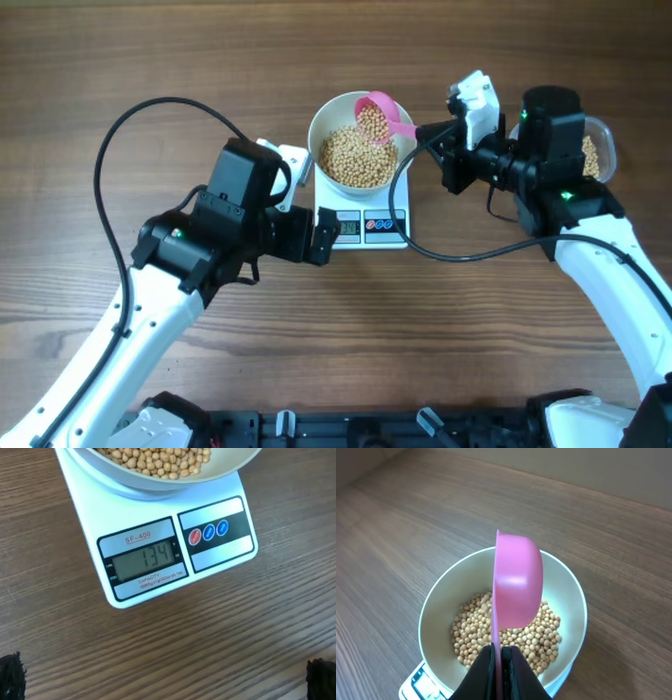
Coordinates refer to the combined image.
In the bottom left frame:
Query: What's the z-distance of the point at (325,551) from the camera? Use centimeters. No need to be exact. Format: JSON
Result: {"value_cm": 33}
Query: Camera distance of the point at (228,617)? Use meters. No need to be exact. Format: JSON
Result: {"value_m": 0.30}
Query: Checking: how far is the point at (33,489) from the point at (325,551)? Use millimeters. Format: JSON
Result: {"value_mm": 300}
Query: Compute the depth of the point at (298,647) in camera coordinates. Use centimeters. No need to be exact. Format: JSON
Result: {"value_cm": 32}
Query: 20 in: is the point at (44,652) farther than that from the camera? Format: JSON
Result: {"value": false}
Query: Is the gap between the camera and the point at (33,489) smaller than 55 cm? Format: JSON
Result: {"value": true}
